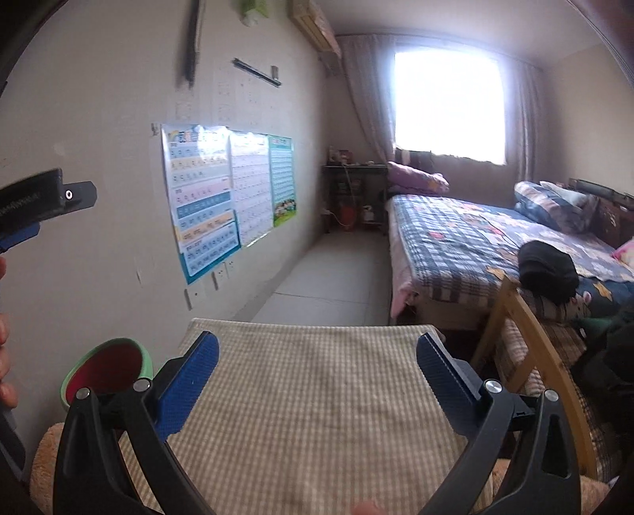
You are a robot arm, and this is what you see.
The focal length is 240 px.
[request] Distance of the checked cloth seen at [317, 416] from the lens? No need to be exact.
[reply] approx. 31 centimetres
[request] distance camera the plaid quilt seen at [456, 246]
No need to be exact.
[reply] approx. 81 centimetres
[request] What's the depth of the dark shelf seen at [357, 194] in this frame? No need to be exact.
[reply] approx. 259 centimetres
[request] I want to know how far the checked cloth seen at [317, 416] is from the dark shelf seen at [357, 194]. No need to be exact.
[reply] approx. 254 centimetres
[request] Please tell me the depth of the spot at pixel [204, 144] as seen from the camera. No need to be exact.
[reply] approx. 79 centimetres
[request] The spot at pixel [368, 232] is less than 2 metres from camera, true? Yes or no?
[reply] no
